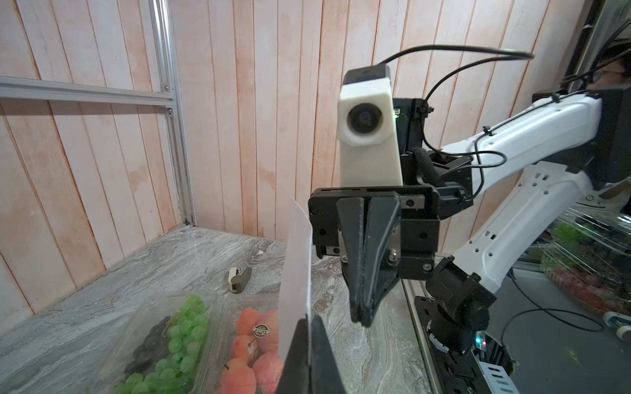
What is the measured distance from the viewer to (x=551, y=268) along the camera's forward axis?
58.2cm

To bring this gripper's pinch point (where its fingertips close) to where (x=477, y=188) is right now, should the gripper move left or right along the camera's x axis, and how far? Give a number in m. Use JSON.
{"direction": "right", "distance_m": 0.206}

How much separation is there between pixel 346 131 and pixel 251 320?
34.1 centimetres

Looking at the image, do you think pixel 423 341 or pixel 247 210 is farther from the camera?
pixel 247 210

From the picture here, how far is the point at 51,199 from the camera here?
43.7 cm

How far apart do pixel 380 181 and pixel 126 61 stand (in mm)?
704

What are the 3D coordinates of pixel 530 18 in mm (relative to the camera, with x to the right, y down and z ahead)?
(476, -371, 477)

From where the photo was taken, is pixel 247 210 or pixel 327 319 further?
pixel 247 210

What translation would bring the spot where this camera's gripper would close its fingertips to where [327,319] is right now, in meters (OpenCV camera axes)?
(0.034, 0.169, 0.342)

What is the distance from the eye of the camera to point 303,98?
61.7cm

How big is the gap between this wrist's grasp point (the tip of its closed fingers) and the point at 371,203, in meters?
0.087

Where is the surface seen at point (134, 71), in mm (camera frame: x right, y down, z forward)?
(-450, -313, 567)

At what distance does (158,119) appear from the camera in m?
0.654

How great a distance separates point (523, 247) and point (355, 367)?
31.3cm

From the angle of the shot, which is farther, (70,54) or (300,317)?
(70,54)

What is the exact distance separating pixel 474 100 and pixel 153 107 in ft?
2.813

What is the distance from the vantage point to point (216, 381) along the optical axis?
0.923 ft

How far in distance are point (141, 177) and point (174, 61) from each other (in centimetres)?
33.1

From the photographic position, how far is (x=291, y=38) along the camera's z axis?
0.579m

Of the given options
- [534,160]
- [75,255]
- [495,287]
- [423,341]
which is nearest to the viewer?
[534,160]

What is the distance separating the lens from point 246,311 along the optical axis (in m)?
0.381

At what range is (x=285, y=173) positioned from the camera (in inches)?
27.18

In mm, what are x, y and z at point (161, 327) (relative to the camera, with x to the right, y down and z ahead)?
(-239, 190, 356)

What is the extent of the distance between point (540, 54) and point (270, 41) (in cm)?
63.5

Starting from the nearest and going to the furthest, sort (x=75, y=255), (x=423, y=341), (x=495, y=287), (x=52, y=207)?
(x=495, y=287) < (x=423, y=341) < (x=52, y=207) < (x=75, y=255)

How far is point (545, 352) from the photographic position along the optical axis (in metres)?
0.400

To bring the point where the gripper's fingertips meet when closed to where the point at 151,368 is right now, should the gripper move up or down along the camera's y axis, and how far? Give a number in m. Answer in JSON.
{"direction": "down", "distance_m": 0.160}
